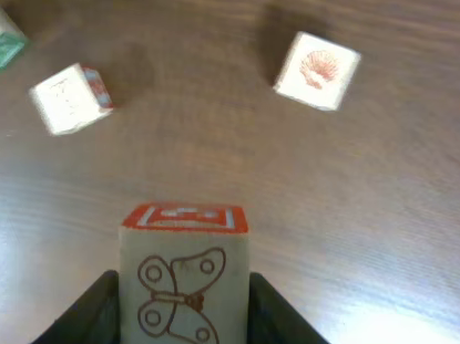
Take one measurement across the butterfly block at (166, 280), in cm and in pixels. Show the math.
Actual size ≈ 2.9 cm
Edges: (120, 279), (248, 282)
Apparent size = sqrt((248 - 120)^2 + (282 - 279)^2) = 128 px
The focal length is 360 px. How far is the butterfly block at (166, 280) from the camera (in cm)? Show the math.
Depth = focal length * actual size / apparent size = 360 * 2.9 / 128 = 8.2 cm
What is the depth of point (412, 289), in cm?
22.7
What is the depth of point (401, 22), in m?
0.214
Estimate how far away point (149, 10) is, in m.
0.237
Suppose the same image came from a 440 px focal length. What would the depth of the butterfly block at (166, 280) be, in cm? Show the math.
Depth = focal length * actual size / apparent size = 440 * 2.9 / 128 = 10.0 cm
